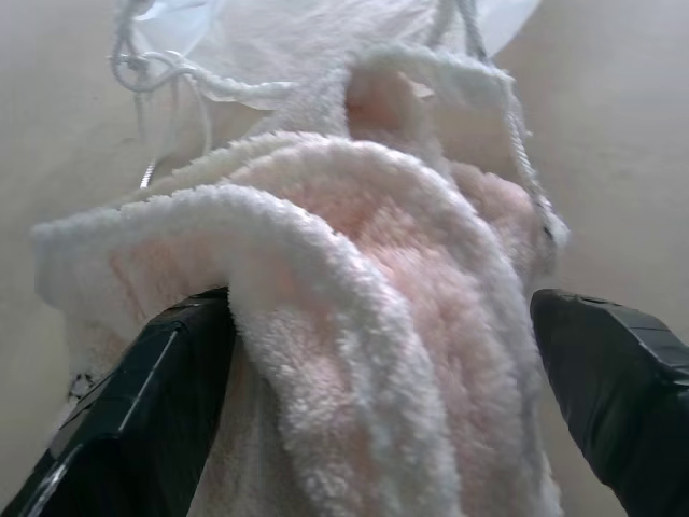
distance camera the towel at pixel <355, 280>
Estimated at 2.5in.
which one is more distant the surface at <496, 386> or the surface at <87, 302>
The surface at <87, 302> is the more distant one.
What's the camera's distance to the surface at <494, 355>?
The camera is 2.8in from the surface at <494, 355>.
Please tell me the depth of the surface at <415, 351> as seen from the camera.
Somewhere near 2.4in.
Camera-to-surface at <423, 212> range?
That's 3.0in.
